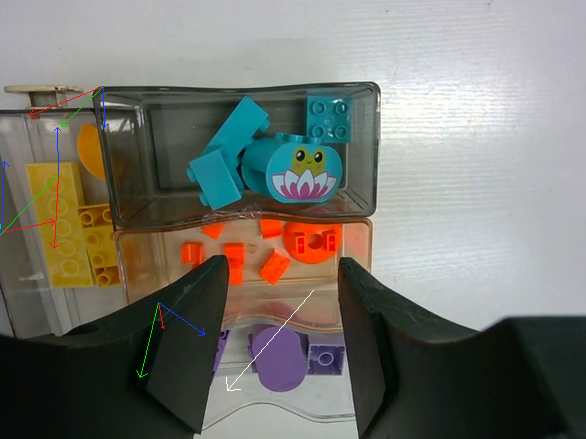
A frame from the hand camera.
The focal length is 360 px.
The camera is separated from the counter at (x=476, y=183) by 291mm.
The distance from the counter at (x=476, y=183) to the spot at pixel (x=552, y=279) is 125mm.
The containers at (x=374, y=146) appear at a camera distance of 212mm.
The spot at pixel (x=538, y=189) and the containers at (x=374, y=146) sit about 179mm from each other.
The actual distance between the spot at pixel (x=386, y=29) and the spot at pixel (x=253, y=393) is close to 327mm.
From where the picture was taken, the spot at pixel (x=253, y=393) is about 335mm away.
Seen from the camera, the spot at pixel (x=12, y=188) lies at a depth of 259mm.
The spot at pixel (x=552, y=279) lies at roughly 323mm from the camera.
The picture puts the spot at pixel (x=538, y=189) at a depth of 297mm.
